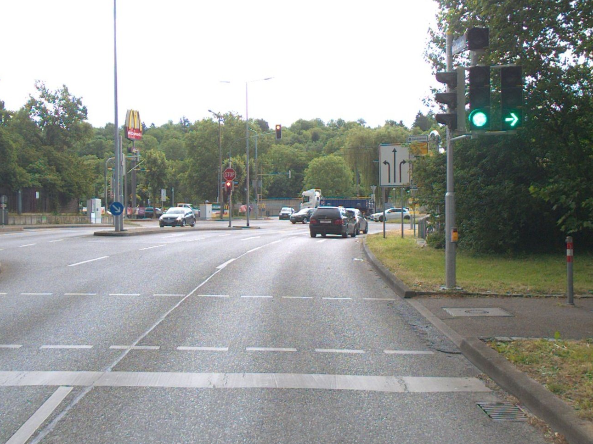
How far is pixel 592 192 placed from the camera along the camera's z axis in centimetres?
2012

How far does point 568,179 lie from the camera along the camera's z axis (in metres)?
20.7

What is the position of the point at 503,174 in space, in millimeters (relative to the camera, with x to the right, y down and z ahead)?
(5597, -1250, 20315)

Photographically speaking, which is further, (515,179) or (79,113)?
(79,113)

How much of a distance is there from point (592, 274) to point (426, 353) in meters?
8.05

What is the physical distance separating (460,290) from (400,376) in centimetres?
562

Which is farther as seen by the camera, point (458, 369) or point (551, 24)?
point (551, 24)

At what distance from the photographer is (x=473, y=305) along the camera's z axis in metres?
10.8

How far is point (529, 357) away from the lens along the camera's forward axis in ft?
22.1

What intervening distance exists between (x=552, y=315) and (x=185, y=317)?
4.77m

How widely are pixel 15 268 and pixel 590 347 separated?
12.1 m

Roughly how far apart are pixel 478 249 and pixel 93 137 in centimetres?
4420

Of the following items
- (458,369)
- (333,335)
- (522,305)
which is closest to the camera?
(458,369)

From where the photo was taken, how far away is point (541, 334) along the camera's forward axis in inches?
336

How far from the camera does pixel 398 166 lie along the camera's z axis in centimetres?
2915

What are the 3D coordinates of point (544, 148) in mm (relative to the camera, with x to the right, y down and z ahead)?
(6319, -1779, 19062)

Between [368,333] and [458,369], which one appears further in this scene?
[368,333]

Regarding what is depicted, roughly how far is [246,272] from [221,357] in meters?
8.37

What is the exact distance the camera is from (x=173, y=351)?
7577 millimetres

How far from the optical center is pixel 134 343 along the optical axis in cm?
784

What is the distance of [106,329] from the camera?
8718mm

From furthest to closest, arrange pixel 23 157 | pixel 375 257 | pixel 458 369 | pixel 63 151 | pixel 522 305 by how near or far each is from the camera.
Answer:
pixel 63 151 > pixel 23 157 > pixel 375 257 > pixel 522 305 > pixel 458 369

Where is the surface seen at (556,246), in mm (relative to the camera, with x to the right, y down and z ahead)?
(7321, 644, 21171)
